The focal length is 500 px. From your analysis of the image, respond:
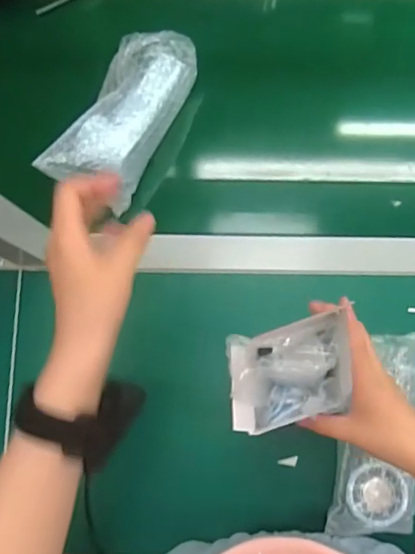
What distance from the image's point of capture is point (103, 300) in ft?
1.132

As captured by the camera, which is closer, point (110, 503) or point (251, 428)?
point (251, 428)

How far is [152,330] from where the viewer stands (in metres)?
0.529

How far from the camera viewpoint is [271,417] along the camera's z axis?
393 millimetres

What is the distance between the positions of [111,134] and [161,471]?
1.142 feet

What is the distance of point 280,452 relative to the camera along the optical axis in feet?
1.699

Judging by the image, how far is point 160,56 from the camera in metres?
0.559

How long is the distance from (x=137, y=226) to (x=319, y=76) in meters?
0.818

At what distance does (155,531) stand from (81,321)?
266mm

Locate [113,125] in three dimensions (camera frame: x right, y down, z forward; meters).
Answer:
(-0.095, -0.156, 0.541)

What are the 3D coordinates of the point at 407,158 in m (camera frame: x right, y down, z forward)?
(0.412, -0.242, 1.005)

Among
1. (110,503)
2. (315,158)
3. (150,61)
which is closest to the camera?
(110,503)

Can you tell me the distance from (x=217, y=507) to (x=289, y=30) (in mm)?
880

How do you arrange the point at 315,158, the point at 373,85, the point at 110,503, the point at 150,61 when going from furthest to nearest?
1. the point at 315,158
2. the point at 373,85
3. the point at 150,61
4. the point at 110,503

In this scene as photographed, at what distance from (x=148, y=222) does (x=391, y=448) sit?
254mm

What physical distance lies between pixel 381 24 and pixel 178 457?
33.25 inches

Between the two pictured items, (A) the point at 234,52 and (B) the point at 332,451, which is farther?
(A) the point at 234,52

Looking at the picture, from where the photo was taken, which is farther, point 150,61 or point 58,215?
point 150,61

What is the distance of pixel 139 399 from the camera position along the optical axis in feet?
1.320

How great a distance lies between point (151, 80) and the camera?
550mm

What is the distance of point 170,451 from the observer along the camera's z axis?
0.512 meters

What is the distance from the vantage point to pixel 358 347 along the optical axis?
0.366 meters

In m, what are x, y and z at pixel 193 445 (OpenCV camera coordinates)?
(-0.014, 0.176, 0.518)
